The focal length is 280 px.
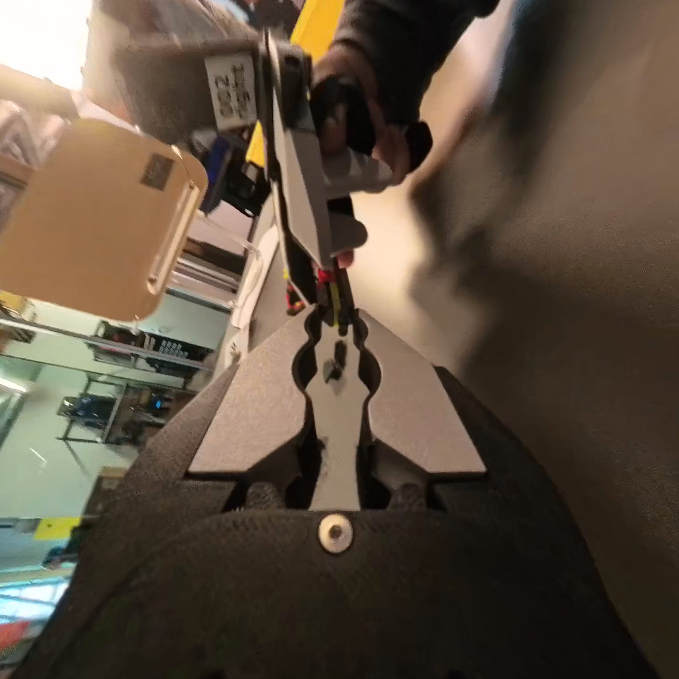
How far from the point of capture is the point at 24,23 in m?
0.592

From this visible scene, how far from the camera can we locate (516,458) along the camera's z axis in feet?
0.220

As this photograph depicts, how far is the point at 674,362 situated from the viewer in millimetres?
86

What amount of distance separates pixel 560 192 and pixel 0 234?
699 mm

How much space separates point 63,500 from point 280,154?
23.076 feet

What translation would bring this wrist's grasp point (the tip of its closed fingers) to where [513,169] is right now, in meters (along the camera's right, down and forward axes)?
(0.094, -0.077, 0.003)

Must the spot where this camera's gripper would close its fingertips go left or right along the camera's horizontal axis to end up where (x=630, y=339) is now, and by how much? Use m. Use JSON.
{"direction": "right", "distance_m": 0.097}

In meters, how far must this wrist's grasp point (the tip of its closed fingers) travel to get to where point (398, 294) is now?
0.067

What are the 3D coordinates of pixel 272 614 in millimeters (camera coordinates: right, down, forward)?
(-10, 40, 41)

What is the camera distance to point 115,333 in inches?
173.55

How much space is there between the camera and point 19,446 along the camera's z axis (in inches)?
180.48

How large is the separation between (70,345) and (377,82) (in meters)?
5.998

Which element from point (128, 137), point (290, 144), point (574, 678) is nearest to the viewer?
point (574, 678)

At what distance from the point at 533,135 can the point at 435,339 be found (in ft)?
0.393

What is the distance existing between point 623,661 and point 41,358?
6249 mm

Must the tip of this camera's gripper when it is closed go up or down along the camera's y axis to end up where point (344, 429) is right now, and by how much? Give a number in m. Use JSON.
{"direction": "down", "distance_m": 0.079}

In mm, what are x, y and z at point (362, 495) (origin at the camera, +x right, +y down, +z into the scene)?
(14, 93, 169)

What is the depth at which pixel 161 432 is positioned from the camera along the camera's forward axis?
7.2cm

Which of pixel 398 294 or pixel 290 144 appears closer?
pixel 290 144

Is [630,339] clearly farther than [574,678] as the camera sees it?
Yes

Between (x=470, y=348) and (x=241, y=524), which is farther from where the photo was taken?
(x=470, y=348)

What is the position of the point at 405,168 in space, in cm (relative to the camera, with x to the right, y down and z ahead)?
(4.6, -11.9, 19.9)

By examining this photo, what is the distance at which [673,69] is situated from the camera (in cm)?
10.9

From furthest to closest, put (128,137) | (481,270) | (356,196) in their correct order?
1. (128,137)
2. (356,196)
3. (481,270)

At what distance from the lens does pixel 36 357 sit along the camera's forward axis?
428.2 cm

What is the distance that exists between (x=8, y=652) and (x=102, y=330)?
142.63 inches

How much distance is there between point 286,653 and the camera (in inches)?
1.50
